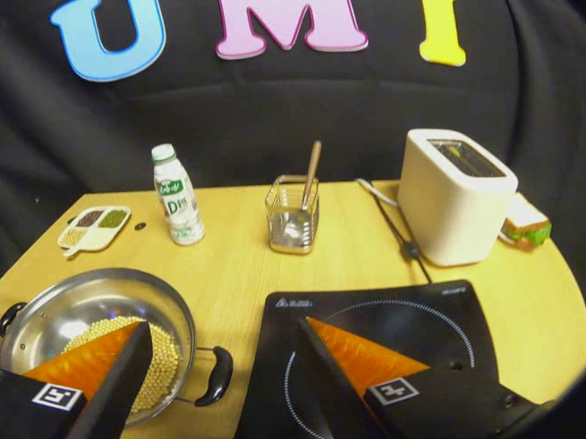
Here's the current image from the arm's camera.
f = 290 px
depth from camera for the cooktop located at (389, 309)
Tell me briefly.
The cooktop located at (389, 309) appears at a camera distance of 33.7 cm.
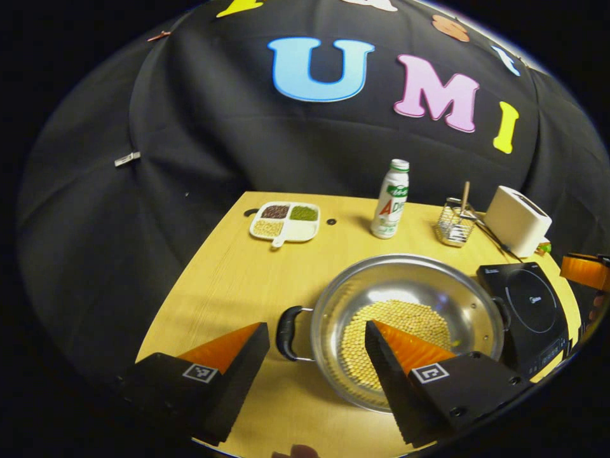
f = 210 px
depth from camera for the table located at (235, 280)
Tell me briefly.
The table located at (235, 280) appears at a camera distance of 33.9 cm.
